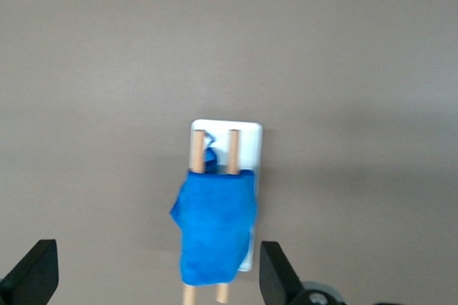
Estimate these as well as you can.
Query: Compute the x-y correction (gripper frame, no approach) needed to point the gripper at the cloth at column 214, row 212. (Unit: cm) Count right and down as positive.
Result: 5.2, 6.1
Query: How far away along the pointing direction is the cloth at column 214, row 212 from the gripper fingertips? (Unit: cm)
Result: 26.2
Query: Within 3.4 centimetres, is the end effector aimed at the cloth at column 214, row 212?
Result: No
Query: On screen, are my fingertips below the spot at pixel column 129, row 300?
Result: No
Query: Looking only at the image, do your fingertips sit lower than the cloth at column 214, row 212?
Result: Yes
